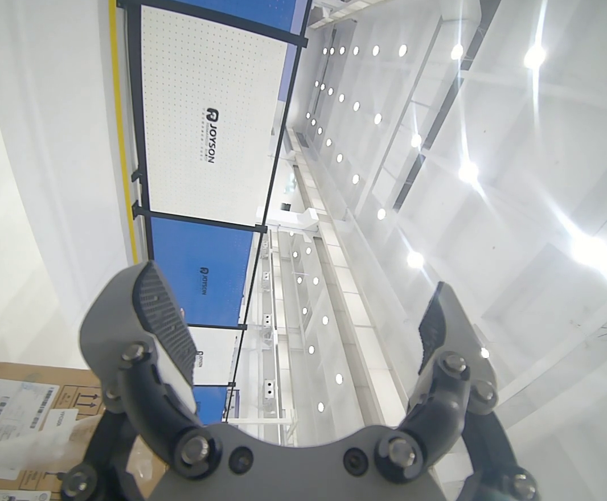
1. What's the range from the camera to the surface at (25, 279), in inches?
14 inches
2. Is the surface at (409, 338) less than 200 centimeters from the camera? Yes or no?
no
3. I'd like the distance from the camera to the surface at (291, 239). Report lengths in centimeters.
922 centimeters
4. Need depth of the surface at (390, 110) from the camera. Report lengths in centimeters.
673 centimeters
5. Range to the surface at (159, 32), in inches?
68 inches
